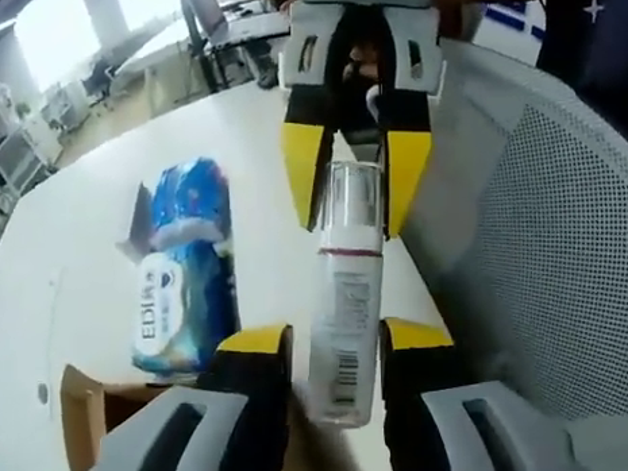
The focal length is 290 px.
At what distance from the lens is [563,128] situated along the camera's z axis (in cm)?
14.2

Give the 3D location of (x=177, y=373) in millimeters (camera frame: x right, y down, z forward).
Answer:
(-131, 136, 230)

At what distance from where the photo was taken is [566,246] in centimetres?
15.4

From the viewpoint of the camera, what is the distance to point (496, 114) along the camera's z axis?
197mm

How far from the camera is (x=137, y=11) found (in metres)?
2.825

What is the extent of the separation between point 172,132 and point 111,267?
13.84 inches

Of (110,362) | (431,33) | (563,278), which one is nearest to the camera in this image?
(431,33)

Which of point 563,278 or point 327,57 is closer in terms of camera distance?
point 327,57

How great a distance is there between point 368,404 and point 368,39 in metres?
0.195

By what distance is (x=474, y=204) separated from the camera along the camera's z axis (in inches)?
9.48

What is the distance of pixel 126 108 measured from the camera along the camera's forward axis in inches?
112.41

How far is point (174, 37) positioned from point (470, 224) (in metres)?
2.373

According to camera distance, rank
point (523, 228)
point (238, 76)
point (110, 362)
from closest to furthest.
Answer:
point (523, 228) → point (110, 362) → point (238, 76)

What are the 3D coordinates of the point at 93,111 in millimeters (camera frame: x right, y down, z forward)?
(-3397, -1719, 3074)

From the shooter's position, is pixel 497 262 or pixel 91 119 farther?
pixel 91 119

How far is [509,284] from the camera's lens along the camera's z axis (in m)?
0.207

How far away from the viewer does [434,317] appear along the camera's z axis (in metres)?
0.257

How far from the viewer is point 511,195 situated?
0.660 ft

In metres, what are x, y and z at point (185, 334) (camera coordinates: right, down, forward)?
(-0.115, 0.091, 0.229)

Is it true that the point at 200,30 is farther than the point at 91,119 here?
No

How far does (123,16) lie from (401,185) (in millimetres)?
5364

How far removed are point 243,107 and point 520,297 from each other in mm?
599

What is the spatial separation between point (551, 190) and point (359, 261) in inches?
6.93
